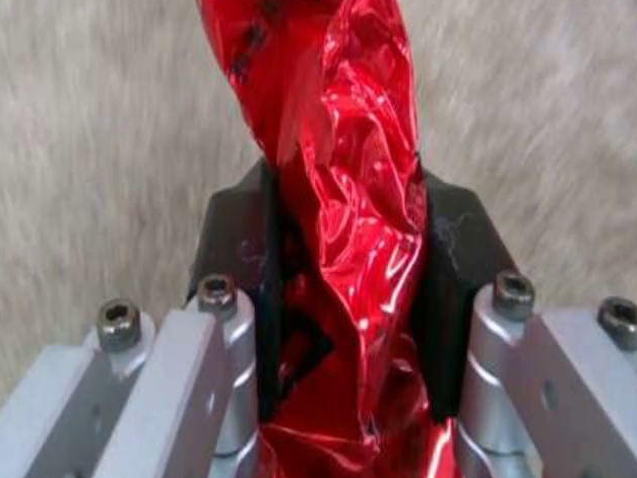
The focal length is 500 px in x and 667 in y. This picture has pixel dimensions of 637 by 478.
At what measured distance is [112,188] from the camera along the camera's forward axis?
0.157 metres

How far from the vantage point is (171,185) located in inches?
6.43

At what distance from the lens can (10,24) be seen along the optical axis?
0.152 meters

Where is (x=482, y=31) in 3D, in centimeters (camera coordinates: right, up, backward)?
(7.1, 6.8, -21.5)

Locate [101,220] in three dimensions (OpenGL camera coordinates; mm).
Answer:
(-70, 4, -155)

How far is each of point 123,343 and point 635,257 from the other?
0.746ft

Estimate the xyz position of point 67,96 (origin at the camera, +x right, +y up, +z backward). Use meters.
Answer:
(-0.082, 0.035, -0.155)

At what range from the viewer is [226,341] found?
8.3 centimetres

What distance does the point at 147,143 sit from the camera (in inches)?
6.38

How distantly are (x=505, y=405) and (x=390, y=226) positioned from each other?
32 mm

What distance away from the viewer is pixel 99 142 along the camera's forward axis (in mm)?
157

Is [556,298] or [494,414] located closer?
[494,414]

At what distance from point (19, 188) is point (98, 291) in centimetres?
3.4

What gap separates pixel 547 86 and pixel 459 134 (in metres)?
0.051

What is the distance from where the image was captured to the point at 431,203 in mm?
111

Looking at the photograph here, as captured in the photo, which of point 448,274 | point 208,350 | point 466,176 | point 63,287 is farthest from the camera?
point 466,176

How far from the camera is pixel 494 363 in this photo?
90 mm

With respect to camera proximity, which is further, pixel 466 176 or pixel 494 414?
pixel 466 176

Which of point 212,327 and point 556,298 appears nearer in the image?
point 212,327

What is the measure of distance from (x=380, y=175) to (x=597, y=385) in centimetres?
4.6

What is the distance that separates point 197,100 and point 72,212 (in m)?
0.049

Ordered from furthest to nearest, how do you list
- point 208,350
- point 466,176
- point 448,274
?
1. point 466,176
2. point 448,274
3. point 208,350

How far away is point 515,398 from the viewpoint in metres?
0.087
